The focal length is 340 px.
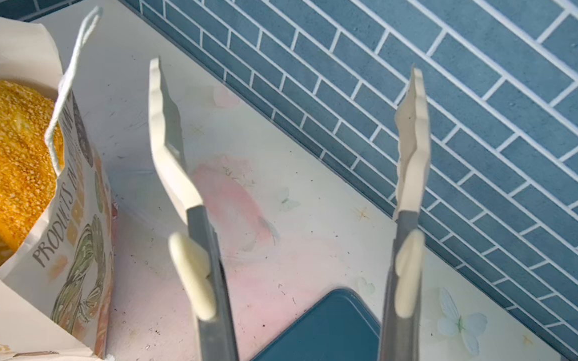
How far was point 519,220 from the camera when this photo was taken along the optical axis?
0.510 meters

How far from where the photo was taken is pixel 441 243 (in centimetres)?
62.9

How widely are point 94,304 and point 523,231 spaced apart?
597 millimetres

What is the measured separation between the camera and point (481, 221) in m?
0.552

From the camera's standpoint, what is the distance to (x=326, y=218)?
0.599 meters

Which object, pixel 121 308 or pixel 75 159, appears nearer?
pixel 75 159

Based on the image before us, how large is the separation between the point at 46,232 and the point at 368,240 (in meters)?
0.489

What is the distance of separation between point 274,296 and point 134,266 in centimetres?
20.0

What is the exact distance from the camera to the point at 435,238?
0.632 meters

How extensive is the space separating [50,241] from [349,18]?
44.6cm

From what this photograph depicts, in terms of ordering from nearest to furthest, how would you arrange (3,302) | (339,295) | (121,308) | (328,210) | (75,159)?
(3,302) → (75,159) → (121,308) → (339,295) → (328,210)

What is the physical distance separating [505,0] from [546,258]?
1.225 feet

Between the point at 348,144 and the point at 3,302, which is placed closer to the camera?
the point at 3,302

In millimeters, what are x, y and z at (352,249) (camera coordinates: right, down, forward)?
(114, 116, 580)

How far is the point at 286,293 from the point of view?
0.503m

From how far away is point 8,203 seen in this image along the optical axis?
25.5cm

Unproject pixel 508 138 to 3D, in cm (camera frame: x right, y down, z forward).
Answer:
(29.8, -5.2, 45.7)

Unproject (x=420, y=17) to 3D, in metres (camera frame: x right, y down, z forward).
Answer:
(0.167, -0.187, 0.449)

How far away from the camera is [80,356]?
377 millimetres

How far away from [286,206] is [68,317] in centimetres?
36.6

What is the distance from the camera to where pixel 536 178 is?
1.519 ft

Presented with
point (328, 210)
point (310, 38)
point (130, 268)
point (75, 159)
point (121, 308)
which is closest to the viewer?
point (75, 159)
